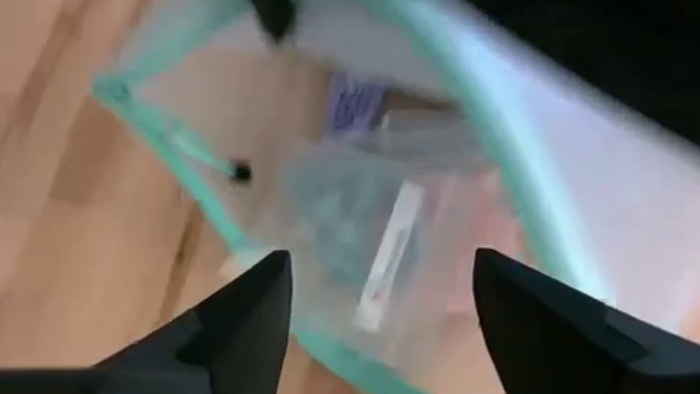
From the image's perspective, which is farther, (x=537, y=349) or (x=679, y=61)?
(x=679, y=61)

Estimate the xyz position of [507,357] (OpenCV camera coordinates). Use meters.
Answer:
(0.030, 0.031, 0.090)

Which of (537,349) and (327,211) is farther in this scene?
(327,211)

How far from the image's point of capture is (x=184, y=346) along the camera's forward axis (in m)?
0.062

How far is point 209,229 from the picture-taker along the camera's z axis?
10.64 inches

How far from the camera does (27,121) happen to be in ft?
0.955

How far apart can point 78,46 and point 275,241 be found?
0.655 ft

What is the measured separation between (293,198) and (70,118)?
15.9 cm

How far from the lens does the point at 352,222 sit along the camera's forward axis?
238 millimetres

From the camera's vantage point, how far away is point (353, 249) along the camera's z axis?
0.234 m

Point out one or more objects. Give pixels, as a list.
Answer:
- clear plastic bag (366,232)

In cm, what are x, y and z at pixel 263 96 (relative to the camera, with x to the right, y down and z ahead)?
(-5.6, -6.6, 29.9)

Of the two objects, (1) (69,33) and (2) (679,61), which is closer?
(2) (679,61)

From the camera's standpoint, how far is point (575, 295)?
0.263 ft

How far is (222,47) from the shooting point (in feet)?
1.019

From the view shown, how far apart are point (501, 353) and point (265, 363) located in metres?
0.047

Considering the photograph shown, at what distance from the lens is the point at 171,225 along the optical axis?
0.271m

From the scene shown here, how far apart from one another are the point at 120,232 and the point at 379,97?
177 mm
